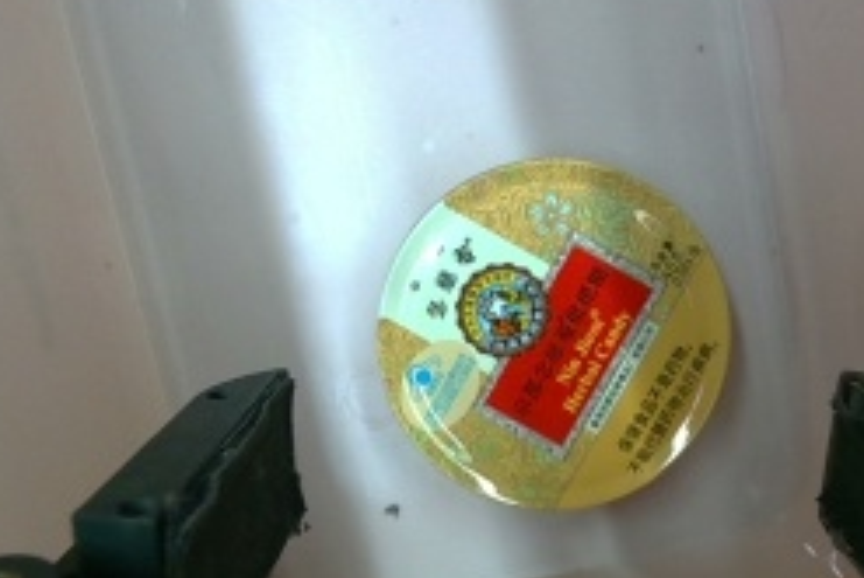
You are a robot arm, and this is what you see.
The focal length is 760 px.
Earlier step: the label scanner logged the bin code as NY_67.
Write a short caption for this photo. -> A round herbal candy tin sits on a pale surface between the open jaws of a gripper.
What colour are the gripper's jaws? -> Black or very dark green
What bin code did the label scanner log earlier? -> The label scanner logged the bin code NY_67.
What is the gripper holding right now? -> Nothing, it's open
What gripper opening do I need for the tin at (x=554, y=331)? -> 6.8 cm.
